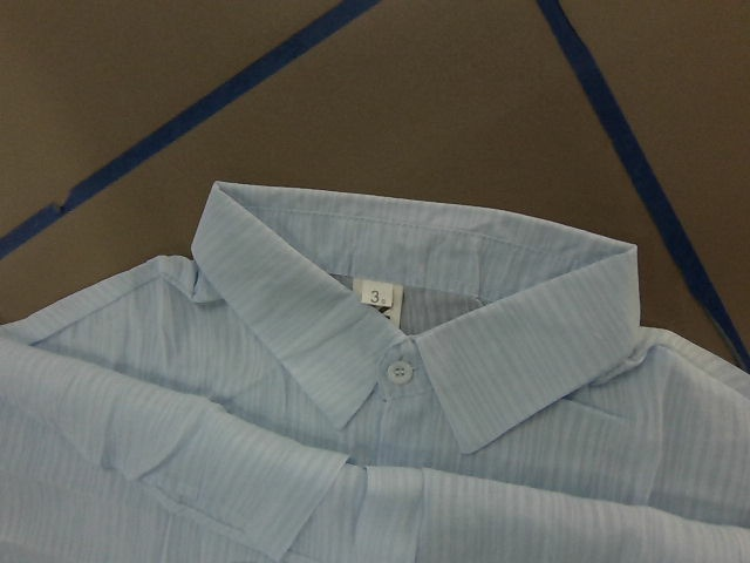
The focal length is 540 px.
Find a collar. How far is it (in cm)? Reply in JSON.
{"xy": [556, 325], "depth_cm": 23.7}
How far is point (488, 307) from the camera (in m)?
0.24
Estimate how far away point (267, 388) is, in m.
0.27
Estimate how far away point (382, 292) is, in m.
0.26
